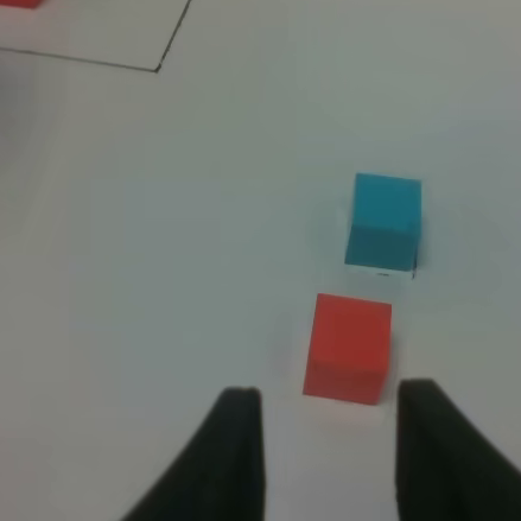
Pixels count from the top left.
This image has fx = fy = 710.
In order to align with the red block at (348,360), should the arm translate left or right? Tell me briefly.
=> That's right.
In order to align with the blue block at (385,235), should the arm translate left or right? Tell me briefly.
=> That's right.
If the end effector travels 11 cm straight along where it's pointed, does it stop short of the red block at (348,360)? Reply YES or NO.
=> YES
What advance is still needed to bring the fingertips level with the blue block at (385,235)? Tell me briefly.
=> 27.3 cm in the pointing direction.
